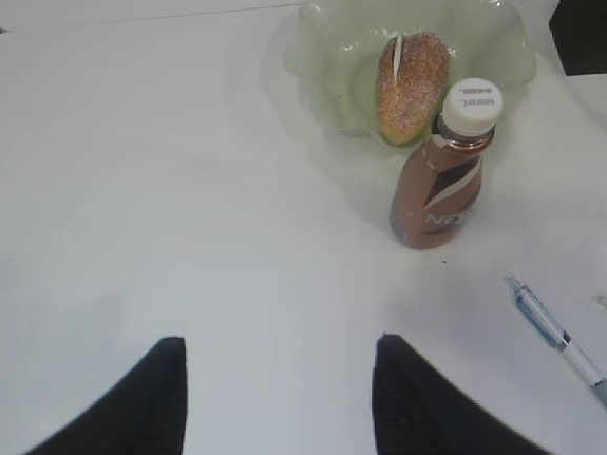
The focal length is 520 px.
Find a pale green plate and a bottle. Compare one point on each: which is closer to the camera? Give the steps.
Pale green plate: at (343, 36), depth ≈ 52.3 cm
Bottle: at (441, 176), depth ≈ 34.6 cm
Depths: 34.6 < 52.3
Closer to the camera: bottle
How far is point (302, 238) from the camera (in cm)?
45.1
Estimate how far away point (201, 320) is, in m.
0.426
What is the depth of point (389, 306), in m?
0.419
